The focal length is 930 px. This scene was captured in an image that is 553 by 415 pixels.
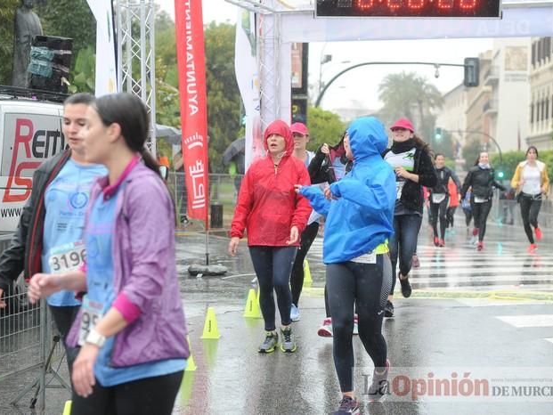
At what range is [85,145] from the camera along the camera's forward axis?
11.0 ft

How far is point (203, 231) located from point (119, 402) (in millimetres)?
17065

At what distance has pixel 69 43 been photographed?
11.1 meters

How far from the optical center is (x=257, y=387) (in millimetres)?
6628

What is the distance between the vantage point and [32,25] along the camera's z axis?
12.5 meters

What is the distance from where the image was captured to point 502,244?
70.7 feet

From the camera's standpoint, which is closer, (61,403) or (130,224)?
(130,224)

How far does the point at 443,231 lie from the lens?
2095cm

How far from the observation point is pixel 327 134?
4535 cm

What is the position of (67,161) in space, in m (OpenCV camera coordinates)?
(-1.05, -0.23, 4.65)

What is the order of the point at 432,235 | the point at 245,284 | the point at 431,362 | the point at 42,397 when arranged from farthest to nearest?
1. the point at 432,235
2. the point at 245,284
3. the point at 431,362
4. the point at 42,397

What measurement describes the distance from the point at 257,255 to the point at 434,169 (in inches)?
83.7

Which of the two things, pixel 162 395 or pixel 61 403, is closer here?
pixel 162 395

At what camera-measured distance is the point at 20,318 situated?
6184 millimetres

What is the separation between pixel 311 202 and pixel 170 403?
295cm

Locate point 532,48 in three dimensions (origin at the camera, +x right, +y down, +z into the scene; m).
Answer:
(21.26, -13.18, 77.34)

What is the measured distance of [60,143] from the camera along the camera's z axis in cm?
965

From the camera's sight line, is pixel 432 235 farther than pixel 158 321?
Yes

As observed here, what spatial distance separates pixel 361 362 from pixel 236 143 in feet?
53.2

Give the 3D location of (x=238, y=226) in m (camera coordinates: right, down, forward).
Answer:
(-0.31, 0.16, 7.64)

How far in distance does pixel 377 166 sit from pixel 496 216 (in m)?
32.0

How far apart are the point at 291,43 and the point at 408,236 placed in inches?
220

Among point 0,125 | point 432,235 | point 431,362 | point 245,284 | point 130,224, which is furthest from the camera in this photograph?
point 432,235
